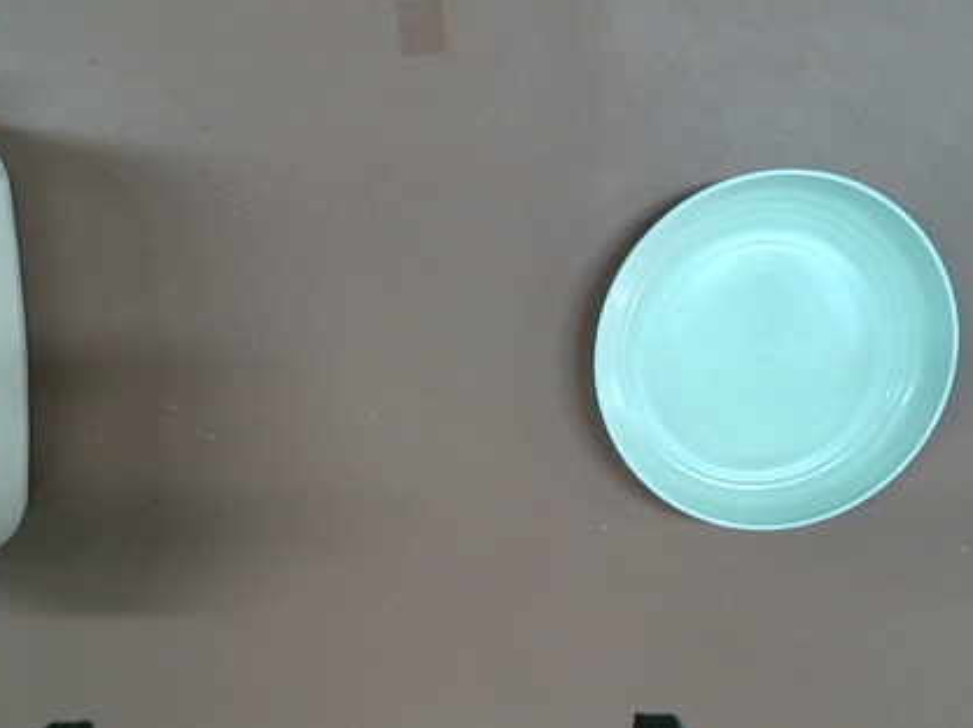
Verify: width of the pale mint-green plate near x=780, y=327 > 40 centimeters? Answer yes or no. No
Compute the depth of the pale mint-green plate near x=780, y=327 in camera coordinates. 50.4 centimeters
